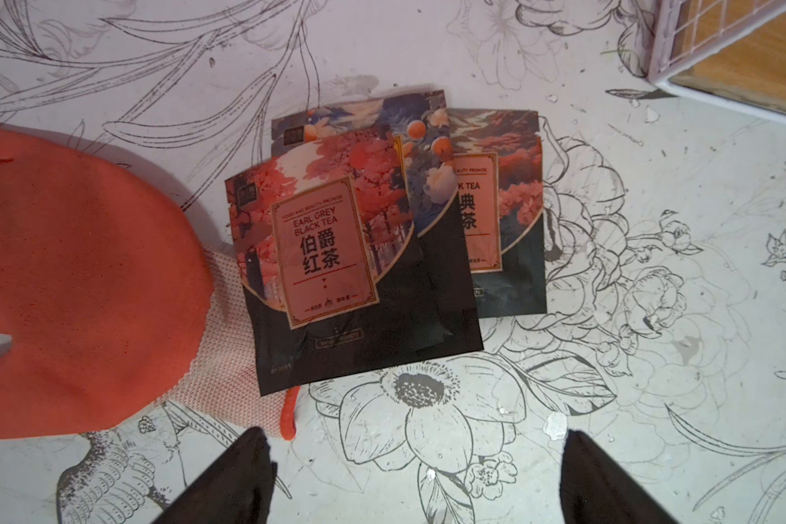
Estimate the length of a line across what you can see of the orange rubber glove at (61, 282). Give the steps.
Real size ≈ 11.3 cm
Endpoints: (61, 145), (61, 434)
Apparent size = 434 - 145 = 289 px
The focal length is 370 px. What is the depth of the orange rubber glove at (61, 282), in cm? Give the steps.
Depth = focal length * real size / apparent size = 370 * 11.3 / 289 = 14.5 cm
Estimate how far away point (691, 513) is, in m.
0.173
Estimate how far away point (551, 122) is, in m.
0.172
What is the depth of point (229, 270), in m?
0.161
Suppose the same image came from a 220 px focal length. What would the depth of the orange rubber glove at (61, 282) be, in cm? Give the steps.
Depth = focal length * real size / apparent size = 220 * 11.3 / 289 = 8.6 cm
